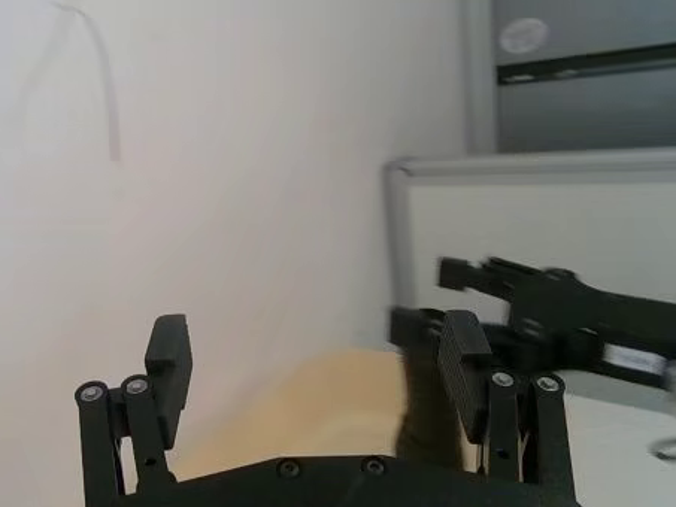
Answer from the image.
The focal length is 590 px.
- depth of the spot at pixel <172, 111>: 43 cm
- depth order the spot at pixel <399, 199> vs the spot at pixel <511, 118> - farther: the spot at pixel <511, 118>
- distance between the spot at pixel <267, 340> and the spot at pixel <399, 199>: 30 cm
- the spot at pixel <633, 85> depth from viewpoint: 92 cm
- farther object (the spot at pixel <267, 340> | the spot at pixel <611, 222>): the spot at pixel <611, 222>
